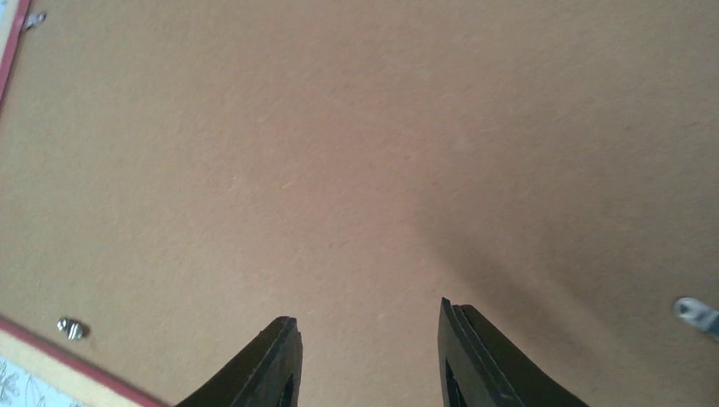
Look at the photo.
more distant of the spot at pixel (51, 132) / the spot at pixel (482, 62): the spot at pixel (51, 132)
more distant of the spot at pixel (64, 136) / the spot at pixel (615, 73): the spot at pixel (64, 136)
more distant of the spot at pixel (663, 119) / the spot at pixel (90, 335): the spot at pixel (90, 335)
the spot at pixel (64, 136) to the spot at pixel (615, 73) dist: 32.0 cm
